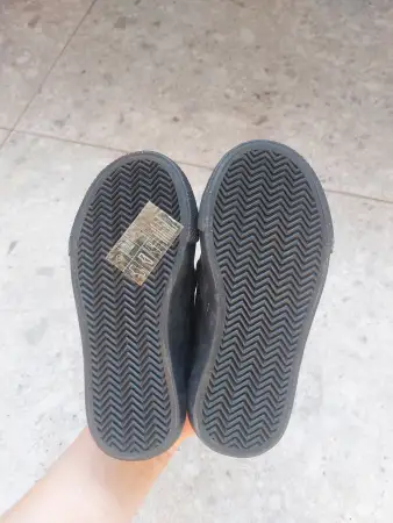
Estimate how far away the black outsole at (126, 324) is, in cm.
28.9
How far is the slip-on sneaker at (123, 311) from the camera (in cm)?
28.9
